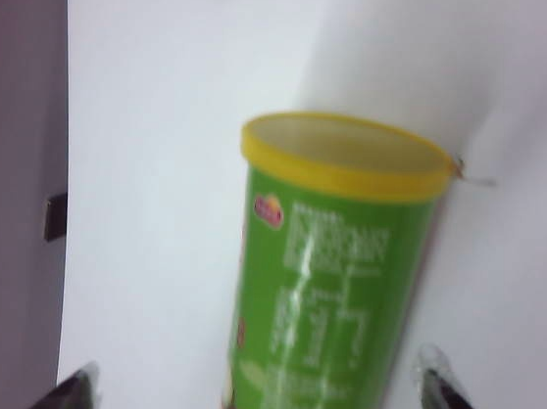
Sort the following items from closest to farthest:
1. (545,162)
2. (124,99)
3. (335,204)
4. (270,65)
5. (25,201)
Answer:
1. (335,204)
2. (545,162)
3. (270,65)
4. (124,99)
5. (25,201)

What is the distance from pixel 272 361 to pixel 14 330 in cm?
87.5

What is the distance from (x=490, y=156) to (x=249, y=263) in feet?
0.321

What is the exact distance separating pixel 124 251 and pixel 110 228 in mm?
17

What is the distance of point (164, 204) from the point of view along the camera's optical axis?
25.3cm

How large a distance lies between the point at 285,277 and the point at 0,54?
0.578m

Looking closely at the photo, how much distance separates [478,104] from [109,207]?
212mm

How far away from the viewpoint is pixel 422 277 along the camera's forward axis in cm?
19.2

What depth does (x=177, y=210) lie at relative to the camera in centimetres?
24.9

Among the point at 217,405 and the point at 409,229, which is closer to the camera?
the point at 409,229

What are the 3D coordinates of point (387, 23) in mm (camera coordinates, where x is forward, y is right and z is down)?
(168, 43, -68)

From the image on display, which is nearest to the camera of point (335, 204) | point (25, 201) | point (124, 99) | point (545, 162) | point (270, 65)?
point (335, 204)

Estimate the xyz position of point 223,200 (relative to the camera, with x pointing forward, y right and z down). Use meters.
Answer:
(0.232, -0.026, -0.002)

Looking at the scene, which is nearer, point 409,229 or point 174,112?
point 409,229

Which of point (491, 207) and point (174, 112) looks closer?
point (491, 207)

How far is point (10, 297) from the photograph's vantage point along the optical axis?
31.54 inches

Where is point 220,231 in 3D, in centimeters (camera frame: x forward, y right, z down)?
(24.0, -2.9, 1.4)

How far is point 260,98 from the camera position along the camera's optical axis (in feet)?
0.667

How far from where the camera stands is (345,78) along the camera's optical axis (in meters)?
0.182

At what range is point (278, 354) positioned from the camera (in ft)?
0.490

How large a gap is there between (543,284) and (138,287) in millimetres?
224

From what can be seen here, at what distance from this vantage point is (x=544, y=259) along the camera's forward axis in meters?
0.166

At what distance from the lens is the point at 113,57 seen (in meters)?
0.235
